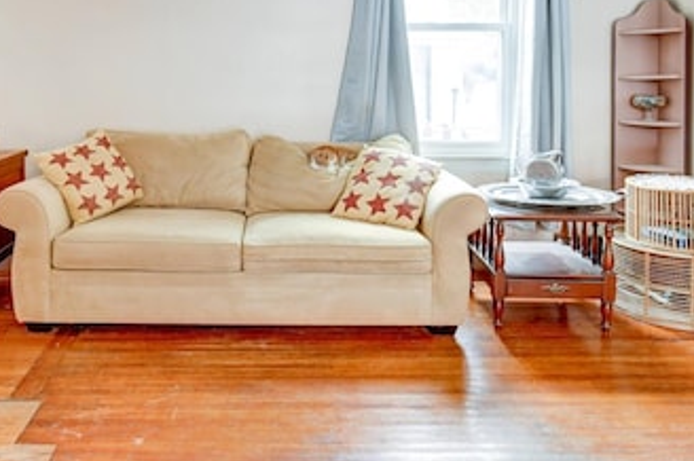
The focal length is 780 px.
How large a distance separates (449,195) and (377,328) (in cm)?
72

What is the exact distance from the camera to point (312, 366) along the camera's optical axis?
10.6 feet

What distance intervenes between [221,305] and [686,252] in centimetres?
215

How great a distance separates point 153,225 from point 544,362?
181 centimetres

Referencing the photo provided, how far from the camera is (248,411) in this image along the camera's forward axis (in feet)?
9.03

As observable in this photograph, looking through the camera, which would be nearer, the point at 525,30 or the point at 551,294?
the point at 551,294

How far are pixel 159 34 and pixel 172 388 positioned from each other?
7.47ft

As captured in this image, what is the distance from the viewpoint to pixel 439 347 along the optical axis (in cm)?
350

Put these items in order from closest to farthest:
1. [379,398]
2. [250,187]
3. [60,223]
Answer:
1. [379,398]
2. [60,223]
3. [250,187]

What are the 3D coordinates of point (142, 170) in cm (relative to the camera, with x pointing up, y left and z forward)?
(32, 108, 405)

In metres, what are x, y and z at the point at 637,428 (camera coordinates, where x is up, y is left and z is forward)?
(-0.65, -0.95, 2.74)

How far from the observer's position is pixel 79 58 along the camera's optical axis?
4327 mm

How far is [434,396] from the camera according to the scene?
296 centimetres

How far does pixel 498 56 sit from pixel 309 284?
2024 millimetres

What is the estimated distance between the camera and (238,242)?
350cm

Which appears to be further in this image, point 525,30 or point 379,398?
point 525,30

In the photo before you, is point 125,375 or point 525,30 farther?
point 525,30

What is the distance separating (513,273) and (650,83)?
1708 millimetres

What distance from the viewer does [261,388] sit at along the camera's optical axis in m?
2.97

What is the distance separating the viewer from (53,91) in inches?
170

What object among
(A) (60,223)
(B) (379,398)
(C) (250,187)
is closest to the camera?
(B) (379,398)

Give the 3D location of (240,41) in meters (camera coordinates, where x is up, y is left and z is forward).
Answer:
(1.09, 0.62, 4.43)

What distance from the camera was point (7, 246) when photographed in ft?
13.2
